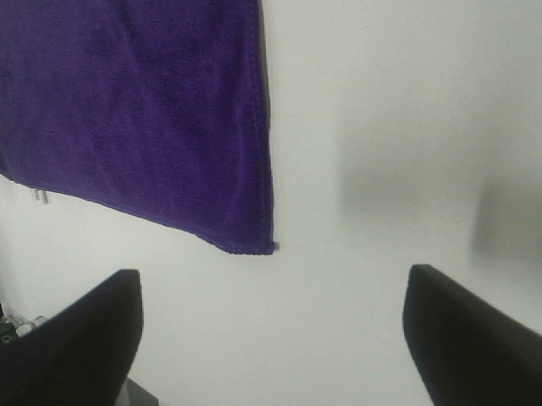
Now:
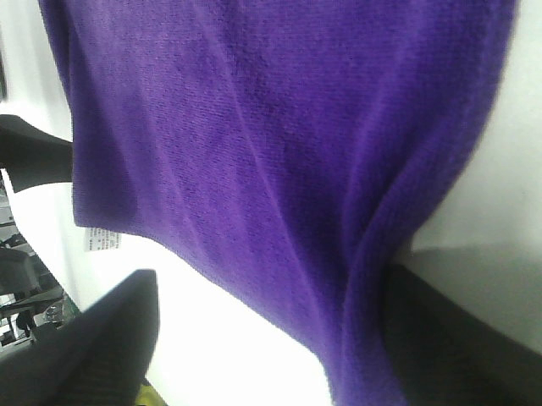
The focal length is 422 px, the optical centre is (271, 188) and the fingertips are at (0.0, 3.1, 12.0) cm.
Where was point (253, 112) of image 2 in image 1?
[144, 65]
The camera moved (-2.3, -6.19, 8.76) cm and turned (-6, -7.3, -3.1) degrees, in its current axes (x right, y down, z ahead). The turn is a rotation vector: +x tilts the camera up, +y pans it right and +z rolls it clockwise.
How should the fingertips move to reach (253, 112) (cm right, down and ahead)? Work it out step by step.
In image 1: (144, 65)
Lens distortion: small
Without the rotation = (144, 65) rotated by (6, 7.3, 3.1) degrees = (205, 14)
Parallax in y = 14 - 112 = -98 px
Pixels from centre = 14 - 188 = -174 px
Depth = (focal length × move down - pixels from centre × move ahead) / parallax = (422 × (-6.19) - (-174) × 8.76) / (-98) = (-2612.18 - (-1524.24)) / (-98) = -1087.94 / (-98) = 11.1 cm
Right of the camera = (x - centre x) × depth / focal length = (253 - 271) × 11.1 / 422 = -0.5 cm
Down from the camera = (y - centre y) × depth / focal length = (112 - 188) × 11.1 / 422 = -2.0 cm
Offset = (right, down, depth) - fingertips = (-0.5, -2.0, 11.1) - (0.0, 3.1, 12.0) = (-0.5, -5.1, -0.9) cm
Between the fingers? no
